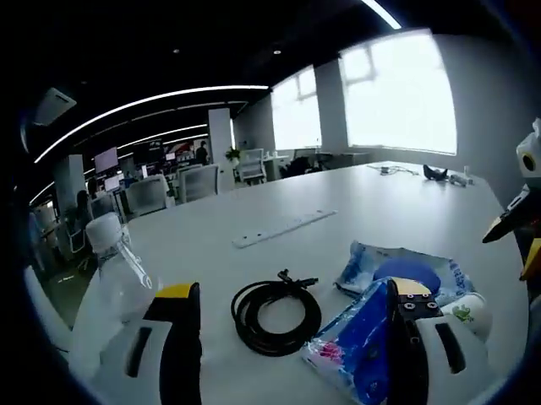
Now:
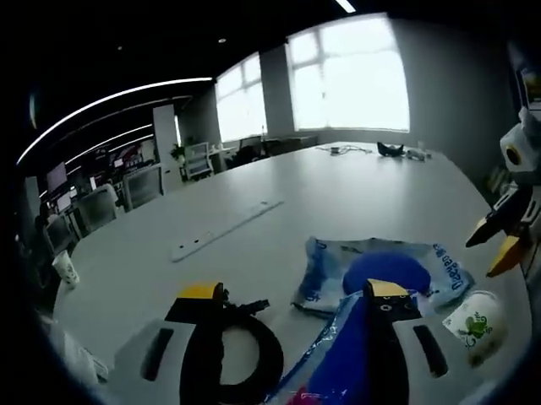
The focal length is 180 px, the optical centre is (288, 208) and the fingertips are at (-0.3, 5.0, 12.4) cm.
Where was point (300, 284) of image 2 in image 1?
[342, 271]
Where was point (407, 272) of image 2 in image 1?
[424, 277]
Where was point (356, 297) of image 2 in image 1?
[379, 283]
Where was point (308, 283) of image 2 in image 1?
[349, 270]
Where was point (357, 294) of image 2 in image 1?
[380, 280]
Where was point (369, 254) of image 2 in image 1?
[397, 259]
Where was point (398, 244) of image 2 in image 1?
[421, 255]
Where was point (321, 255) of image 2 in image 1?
[361, 254]
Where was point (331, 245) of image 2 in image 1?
[369, 249]
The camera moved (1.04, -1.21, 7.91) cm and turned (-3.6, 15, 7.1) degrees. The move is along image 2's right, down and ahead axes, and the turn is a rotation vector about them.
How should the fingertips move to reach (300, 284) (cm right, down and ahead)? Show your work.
In image 1: (342, 271)
Lens distortion: small
Corrected for the turn = (342, 271) rotated by (3.6, -15, -7.1) degrees = (299, 252)
Shift in y = 252 - 284 = -32 px
Pixels from centre = 252 - 208 = 44 px
Depth = (focal length * move down - pixels from centre * move ahead) / shift = (180 * (-1.21) - 44 * 7.91) / (-32) = (-217.8 - 348.04) / (-32) = -565.84 / (-32) = 17.7 cm
Right of the camera: about 1.3 cm
Down from the camera: about 8.0 cm
From the fingertips = (right, down, depth) - fingertips = (1.3, 8.0, 17.7) - (-0.3, 5.0, 12.4) = (1.6, 3.0, 5.3) cm
Between the fingers? no
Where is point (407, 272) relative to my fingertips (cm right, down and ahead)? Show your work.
In image 1: (424, 277)
Lens distortion: too large to triangulate
Depth: about 17.1 cm
Right of the camera: about 14.4 cm
Down from the camera: about 7.7 cm
From the fingertips = (right, down, depth) - fingertips = (14.4, 7.7, 17.1) - (-0.3, 5.0, 12.4) = (14.7, 2.7, 4.7) cm
Between the fingers? no
